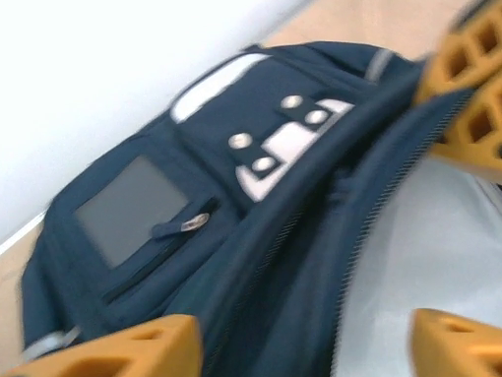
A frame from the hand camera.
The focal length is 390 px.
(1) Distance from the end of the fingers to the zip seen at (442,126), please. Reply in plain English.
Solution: The distance separating the zip seen at (442,126) from the fingertips is 2.8 inches.
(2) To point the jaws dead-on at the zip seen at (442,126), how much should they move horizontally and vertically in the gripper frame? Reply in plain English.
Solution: Aligning the claw with the zip seen at (442,126) in the gripper's frame takes 1.7 inches right and 1.5 inches up.
